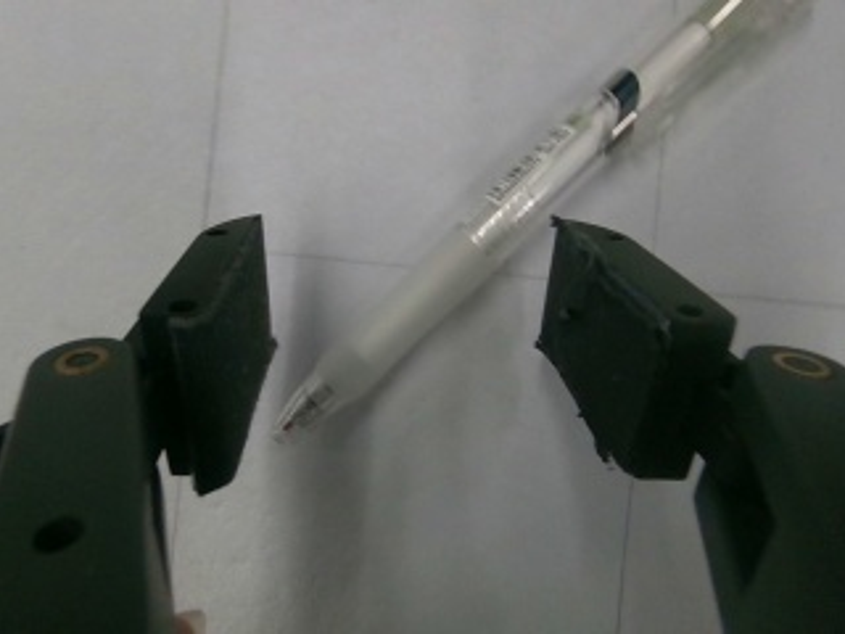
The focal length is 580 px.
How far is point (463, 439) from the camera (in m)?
0.118
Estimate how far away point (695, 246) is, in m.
0.114
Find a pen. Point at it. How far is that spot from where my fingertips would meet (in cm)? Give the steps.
Where the fingertips would meet: pixel (395, 292), depth ≈ 10.8 cm
Pen: pixel (484, 239), depth ≈ 11.7 cm
Ahead = object depth - fingertip depth = 11.7 - 10.8 = 0.9 cm
Right of the fingertips ≈ 1.9 cm
Down from the fingertips ≈ -1.1 cm
Distance = √(ahead² + right² + down²) = √(0.9² + 1.9² + (-1.1)²) = 2.4 cm
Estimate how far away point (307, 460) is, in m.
0.121
